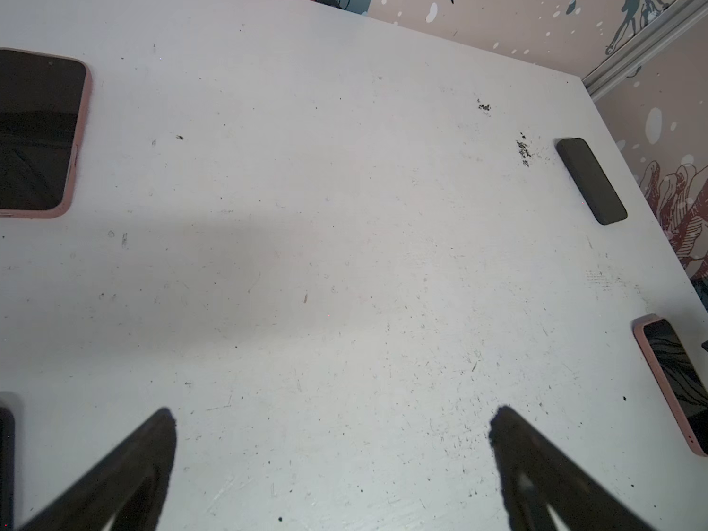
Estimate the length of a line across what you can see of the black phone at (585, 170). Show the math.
Real size ≈ 15.0 cm
Edges: (567, 138), (615, 221)
Size in pixels = √((615 − 567)² + (221 − 138)²) = 96 px
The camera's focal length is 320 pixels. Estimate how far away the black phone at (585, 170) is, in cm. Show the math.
Distance = focal length × real size ÷ size in pixels = 320 × 15.0 ÷ 96 = 50.0 cm
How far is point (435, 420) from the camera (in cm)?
29.2
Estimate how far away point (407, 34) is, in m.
0.527
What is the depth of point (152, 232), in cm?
27.3
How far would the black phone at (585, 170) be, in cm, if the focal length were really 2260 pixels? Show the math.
Distance = focal length × real size ÷ size in pixels = 2260 × 15.0 ÷ 96 = 353.1 cm
